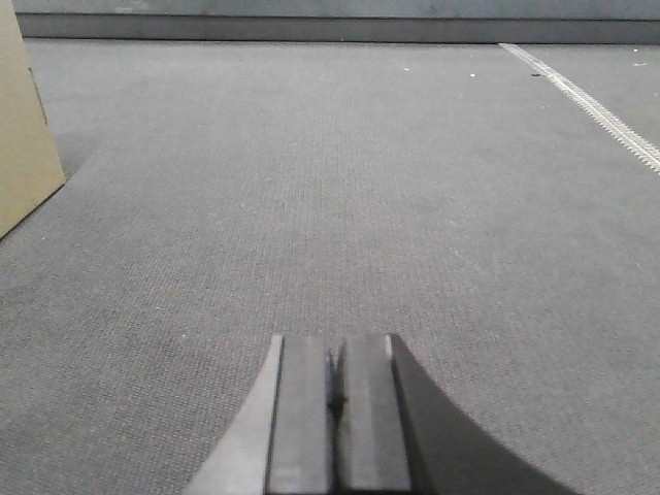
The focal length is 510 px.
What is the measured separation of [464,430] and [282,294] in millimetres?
252

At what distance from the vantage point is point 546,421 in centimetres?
24.8

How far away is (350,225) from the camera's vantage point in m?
0.398

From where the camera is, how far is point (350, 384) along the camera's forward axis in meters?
0.095

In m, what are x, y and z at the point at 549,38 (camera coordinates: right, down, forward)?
(0.383, -0.338, 0.901)

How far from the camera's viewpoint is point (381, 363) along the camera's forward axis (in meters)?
0.101

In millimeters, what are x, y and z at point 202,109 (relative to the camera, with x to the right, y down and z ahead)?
(-156, -148, 621)

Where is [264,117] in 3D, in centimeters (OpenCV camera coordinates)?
(-7.8, -13.5, 60.1)

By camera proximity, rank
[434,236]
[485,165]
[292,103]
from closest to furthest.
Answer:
1. [434,236]
2. [485,165]
3. [292,103]

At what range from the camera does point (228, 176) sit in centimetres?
47.1

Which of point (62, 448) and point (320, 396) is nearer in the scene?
point (320, 396)

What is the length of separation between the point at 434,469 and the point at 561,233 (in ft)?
1.178

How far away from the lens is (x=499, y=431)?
24.4cm

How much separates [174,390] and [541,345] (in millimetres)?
201

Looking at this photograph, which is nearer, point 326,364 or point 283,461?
point 283,461

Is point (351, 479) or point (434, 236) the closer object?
point (351, 479)

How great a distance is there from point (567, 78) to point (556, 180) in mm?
339

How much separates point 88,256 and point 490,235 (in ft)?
0.964

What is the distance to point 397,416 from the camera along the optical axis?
0.087 metres

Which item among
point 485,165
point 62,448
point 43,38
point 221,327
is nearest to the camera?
point 62,448

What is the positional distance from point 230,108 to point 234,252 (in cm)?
31.1

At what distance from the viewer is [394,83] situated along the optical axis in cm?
71.7

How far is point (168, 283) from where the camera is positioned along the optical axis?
0.338 metres
